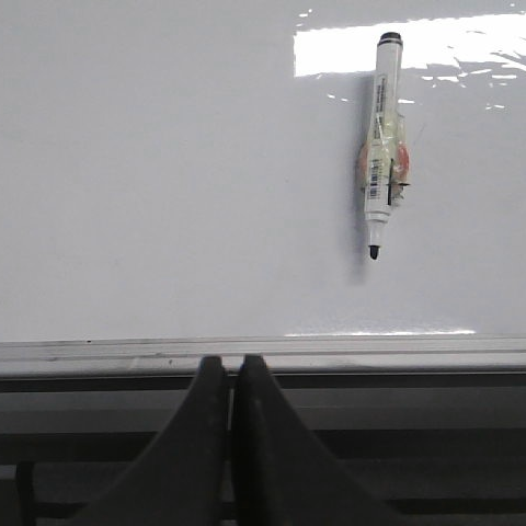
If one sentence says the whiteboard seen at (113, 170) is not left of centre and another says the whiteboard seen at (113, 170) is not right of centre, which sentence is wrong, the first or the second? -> The first
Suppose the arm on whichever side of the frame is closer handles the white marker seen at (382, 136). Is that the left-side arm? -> No
